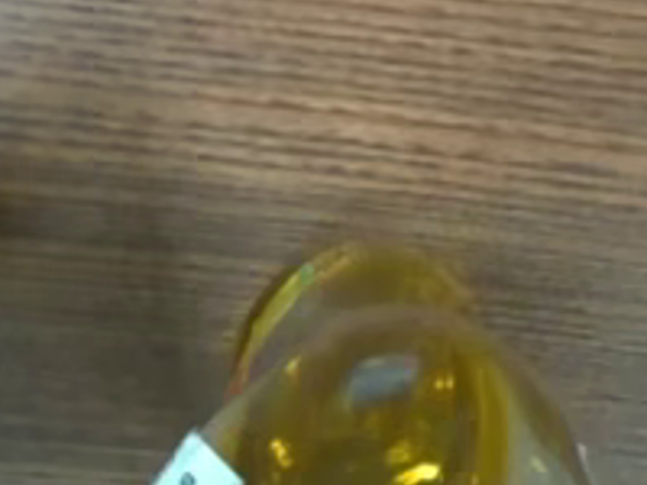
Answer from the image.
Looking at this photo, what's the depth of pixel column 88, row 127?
The z-distance from the camera to pixel column 88, row 127 is 20.4 cm.
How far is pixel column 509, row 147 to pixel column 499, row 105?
Pixel column 509, row 147 and pixel column 499, row 105 sit about 0.8 cm from each other.
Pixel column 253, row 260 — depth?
Pixel column 253, row 260 lies at roughly 20.5 cm from the camera.
